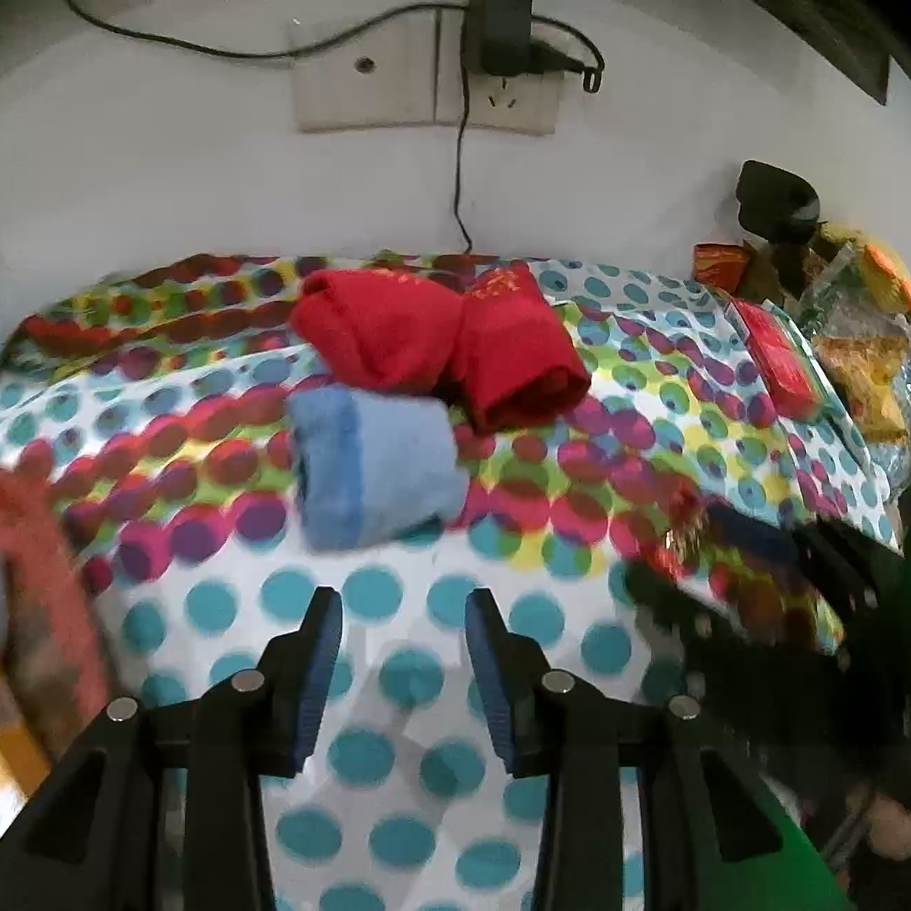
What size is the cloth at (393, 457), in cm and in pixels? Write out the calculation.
Physical size ≈ 6.1 cm
Edge pixels: (298, 473), (456, 448)
Size in the image = √((456 − 298)² + (473 − 448)²) = 160 px
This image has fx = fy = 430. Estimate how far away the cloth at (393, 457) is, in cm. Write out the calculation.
Depth = focal length × physical size / size in the image = 430 × 6.1 / 160 = 16.4 cm
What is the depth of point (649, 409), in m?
0.225
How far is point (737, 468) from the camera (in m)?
0.204
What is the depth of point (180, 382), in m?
0.232
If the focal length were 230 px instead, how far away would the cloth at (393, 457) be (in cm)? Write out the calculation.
Depth = focal length × physical size / size in the image = 230 × 6.1 / 160 = 8.8 cm
